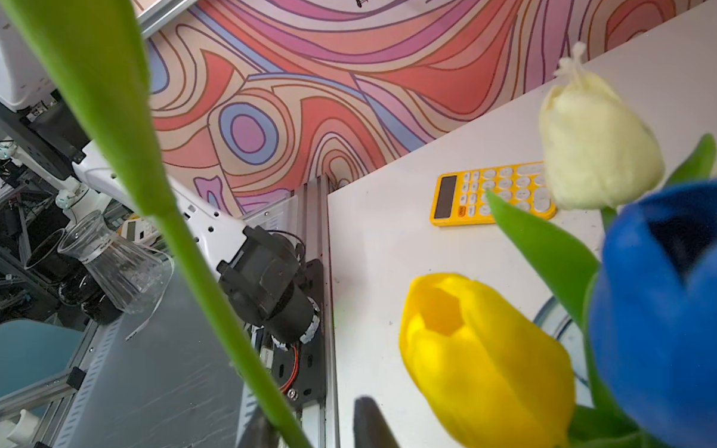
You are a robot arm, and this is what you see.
From this vantage point, how far off is the surface at (692, 59)?
531mm
How much distance lies between the surface at (692, 59) and the surface at (351, 251), point to point?
485mm
Note to self: check how much farther the surface at (491, 55) is from the camera than the surface at (368, 299).
143mm
Give me the depth of the surface at (295, 377).
479mm
I want to know how far the surface at (351, 251) is from the camera.
594mm
Estimate the distance from the camera to the surface at (306, 67).
636mm
